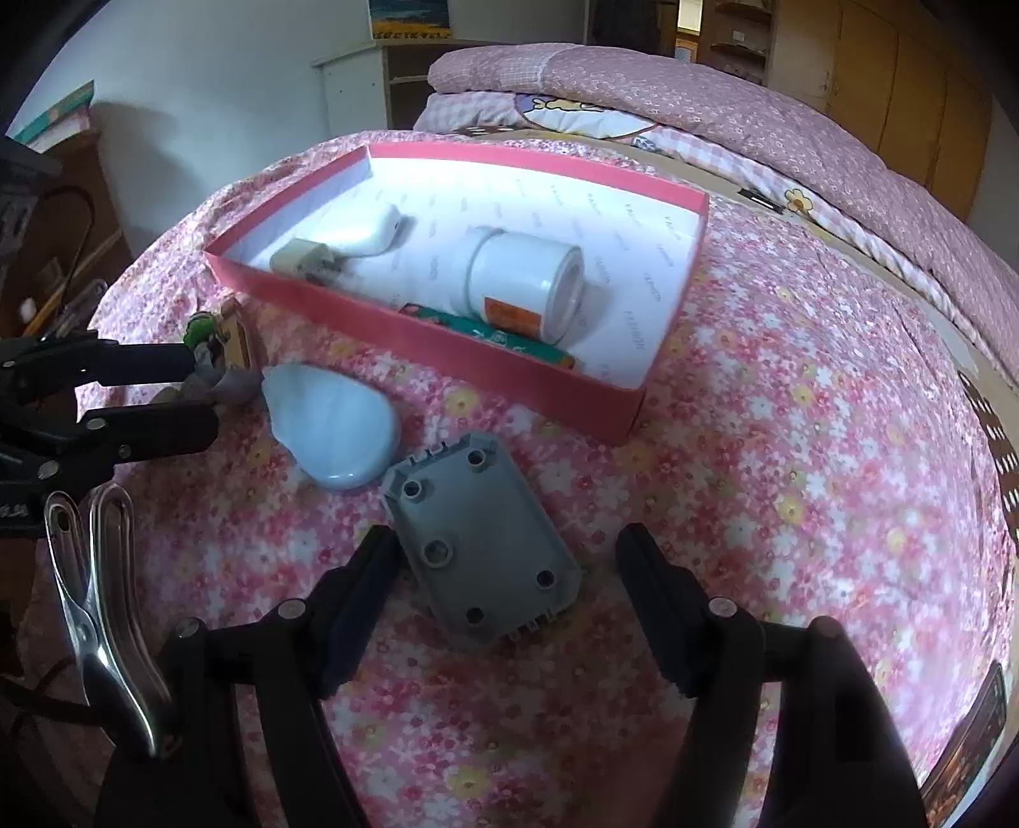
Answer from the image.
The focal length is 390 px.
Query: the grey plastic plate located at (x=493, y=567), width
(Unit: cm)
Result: About 4.5 centimetres across.
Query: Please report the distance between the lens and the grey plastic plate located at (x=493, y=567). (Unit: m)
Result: It's roughly 0.113 metres from the lens.
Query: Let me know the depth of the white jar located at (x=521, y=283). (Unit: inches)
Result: Close to 5.1 inches.
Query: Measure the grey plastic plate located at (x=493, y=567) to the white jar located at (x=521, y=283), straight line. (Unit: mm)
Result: Around 94 millimetres, point to point.
